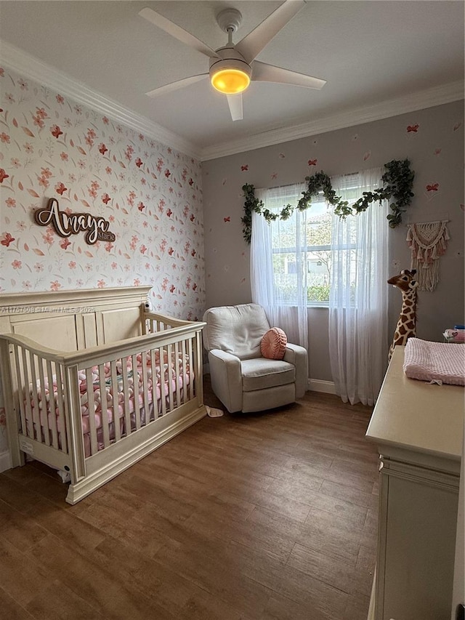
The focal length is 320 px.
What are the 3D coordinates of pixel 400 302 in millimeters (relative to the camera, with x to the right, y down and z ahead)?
(1519, -72, 2906)

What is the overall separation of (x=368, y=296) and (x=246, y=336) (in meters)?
1.22

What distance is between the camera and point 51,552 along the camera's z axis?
57.7 inches

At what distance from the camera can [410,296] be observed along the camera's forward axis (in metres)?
2.56

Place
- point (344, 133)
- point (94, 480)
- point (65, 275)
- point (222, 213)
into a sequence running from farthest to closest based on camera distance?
point (222, 213), point (344, 133), point (65, 275), point (94, 480)

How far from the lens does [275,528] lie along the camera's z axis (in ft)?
5.21

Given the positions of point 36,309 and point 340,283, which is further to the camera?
point 340,283

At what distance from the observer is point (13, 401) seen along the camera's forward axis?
2.10 metres

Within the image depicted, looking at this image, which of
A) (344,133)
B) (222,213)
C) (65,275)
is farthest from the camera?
(222,213)

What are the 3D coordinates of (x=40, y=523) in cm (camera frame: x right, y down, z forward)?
(-98, 109, 164)

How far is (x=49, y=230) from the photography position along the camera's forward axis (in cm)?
233

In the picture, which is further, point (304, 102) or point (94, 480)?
point (304, 102)

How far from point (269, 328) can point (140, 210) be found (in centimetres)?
177

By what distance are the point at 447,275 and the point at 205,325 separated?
212 cm

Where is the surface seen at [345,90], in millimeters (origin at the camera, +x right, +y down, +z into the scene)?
(908, -1763, 2586)

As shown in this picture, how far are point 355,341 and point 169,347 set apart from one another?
68.6 inches

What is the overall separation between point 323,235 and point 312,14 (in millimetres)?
1742

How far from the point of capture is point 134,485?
1.93m

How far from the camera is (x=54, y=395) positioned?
6.34ft

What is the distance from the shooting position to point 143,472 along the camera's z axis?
205 centimetres

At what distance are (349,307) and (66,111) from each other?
112 inches

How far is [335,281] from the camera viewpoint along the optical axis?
10.2 feet

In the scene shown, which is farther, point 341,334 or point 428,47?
point 341,334
